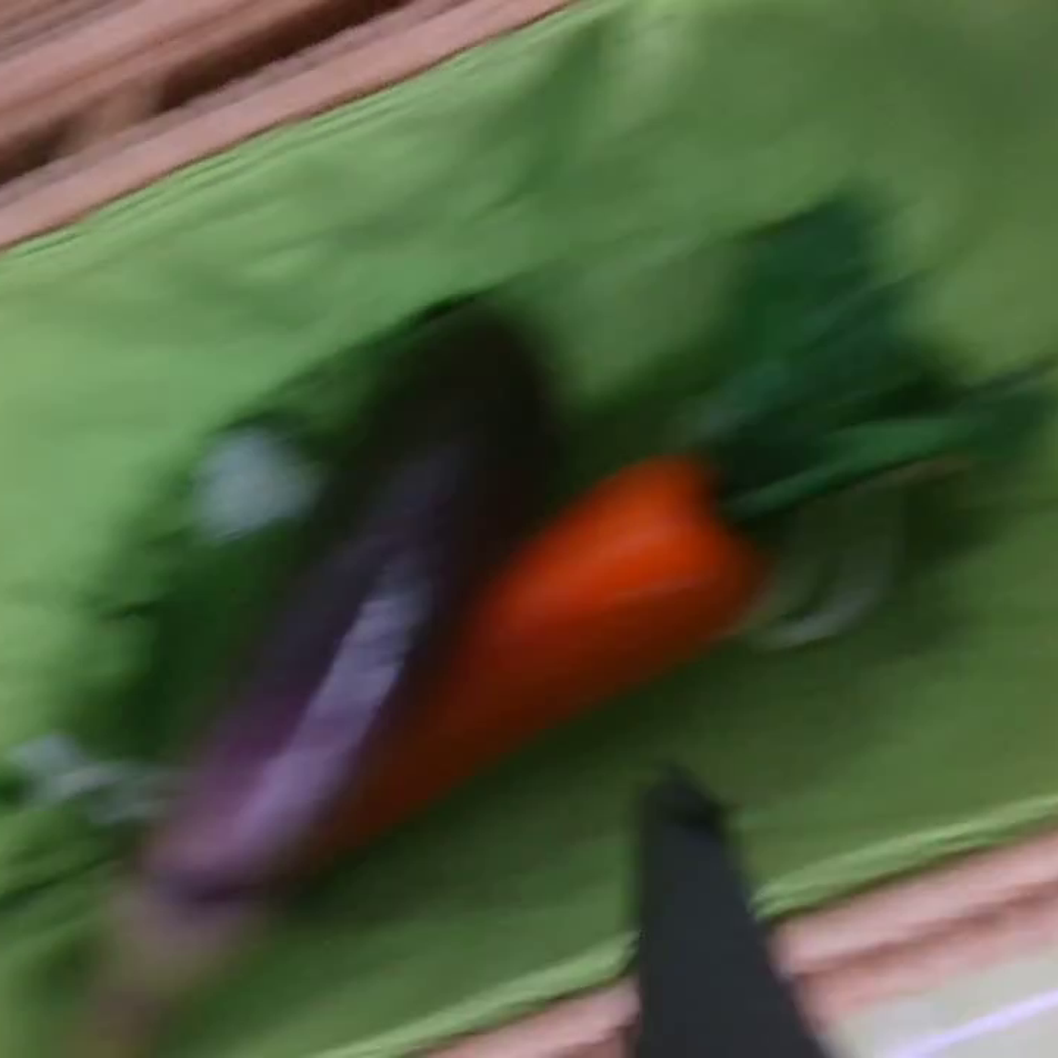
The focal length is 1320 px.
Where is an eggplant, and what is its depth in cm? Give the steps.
Pixel: (431, 497)
Edges: (191, 983), (517, 328)
Apparent size = √((517 - 191)² + (983 - 328)²) = 732 px
Physical size ≈ 13.8 cm
Distance from the camera = focal length × physical size / apparent size = 1320 × 13.8 / 732 = 24.9 cm
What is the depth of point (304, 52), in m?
0.236
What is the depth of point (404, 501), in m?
0.251
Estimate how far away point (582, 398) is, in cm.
26.5
